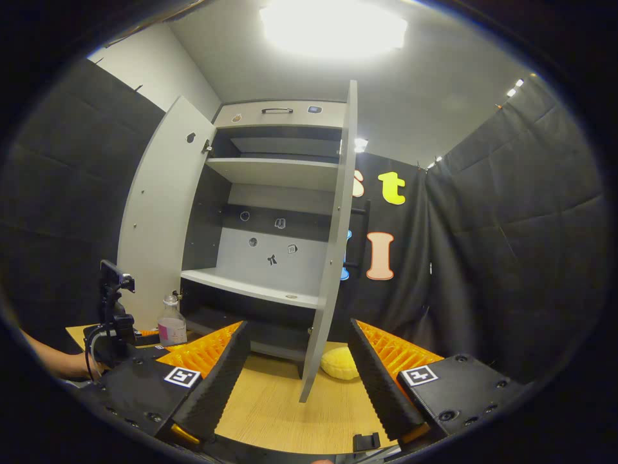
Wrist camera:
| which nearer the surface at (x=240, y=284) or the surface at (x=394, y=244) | the surface at (x=240, y=284) |
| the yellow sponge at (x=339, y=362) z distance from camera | 581 mm |
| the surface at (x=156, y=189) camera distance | 442 mm |
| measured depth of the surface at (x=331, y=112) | 664 mm |
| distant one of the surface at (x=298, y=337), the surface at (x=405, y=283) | the surface at (x=405, y=283) |
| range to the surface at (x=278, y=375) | 580 mm |
